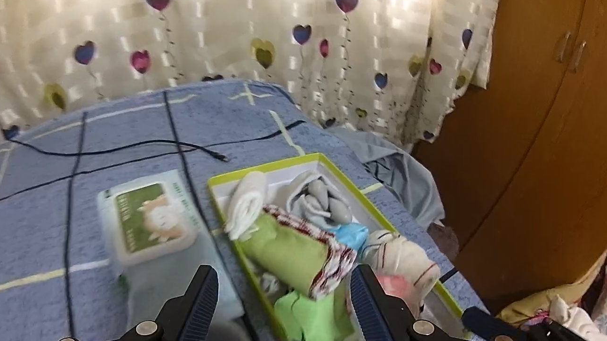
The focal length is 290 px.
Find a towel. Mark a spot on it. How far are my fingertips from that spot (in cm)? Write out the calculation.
Where the fingertips would meet: at (281, 270), depth ≈ 13.1 cm
Towel: at (245, 206), depth ≈ 24.2 cm
Ahead = object depth − fingertip depth = 24.2 − 13.1 = 11.1 cm
Right of the fingertips ≈ -3.1 cm
Down from the fingertips ≈ -2.5 cm
Total distance = √(ahead² + right² + down²) = √(11.1² + (-3.1)² + (-2.5)²) = 11.8 cm
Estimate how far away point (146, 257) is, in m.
0.188
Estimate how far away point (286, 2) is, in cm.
48.3
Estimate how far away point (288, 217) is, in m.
0.248
